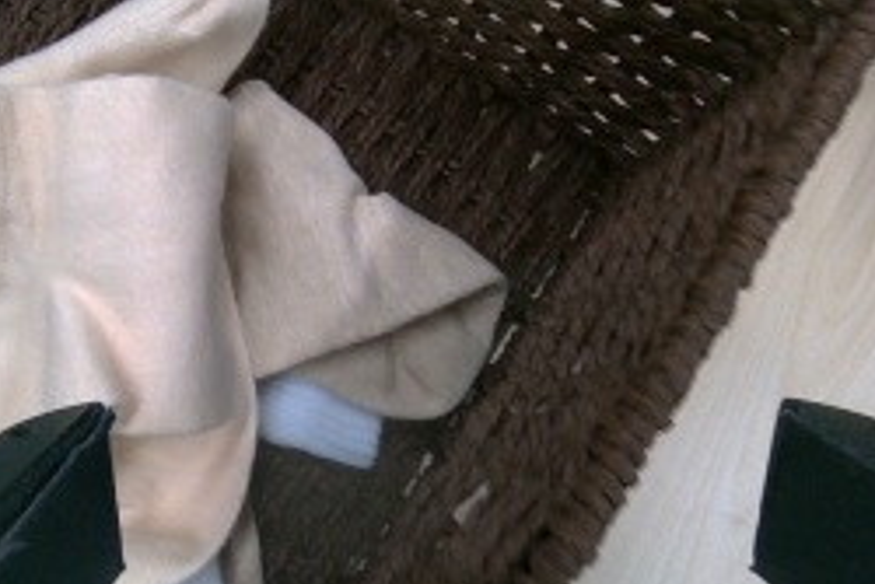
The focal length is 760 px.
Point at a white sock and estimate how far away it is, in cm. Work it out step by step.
Pixel: (316, 424)
Endpoints: (308, 453), (327, 389)
Apparent size = √((327 - 308)² + (453 - 389)²) = 67 px
Actual size ≈ 1.9 cm
Distance from the camera = focal length × actual size / apparent size = 760 × 1.9 / 67 = 21.6 cm
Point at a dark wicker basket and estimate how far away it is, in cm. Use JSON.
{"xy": [593, 110], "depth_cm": 22.9}
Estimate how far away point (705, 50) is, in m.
0.19
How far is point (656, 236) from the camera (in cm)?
17.3
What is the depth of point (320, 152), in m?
0.21
